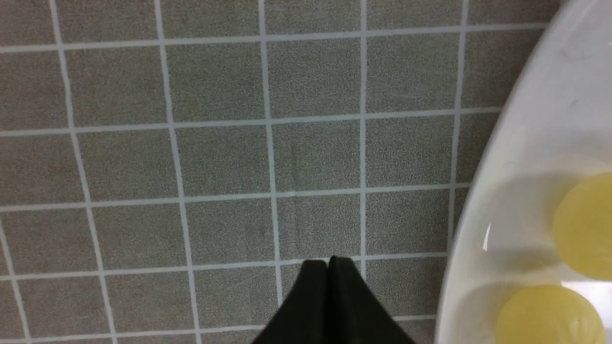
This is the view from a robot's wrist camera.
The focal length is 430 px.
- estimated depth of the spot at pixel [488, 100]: 9 inches.
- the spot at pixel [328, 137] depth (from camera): 9 inches.
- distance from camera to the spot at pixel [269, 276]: 10 inches.
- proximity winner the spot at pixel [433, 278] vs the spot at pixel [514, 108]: The spot at pixel [514, 108].
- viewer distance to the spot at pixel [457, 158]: 9 inches.
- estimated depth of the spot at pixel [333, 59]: 8 inches.
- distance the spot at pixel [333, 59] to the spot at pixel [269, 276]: 5 inches.
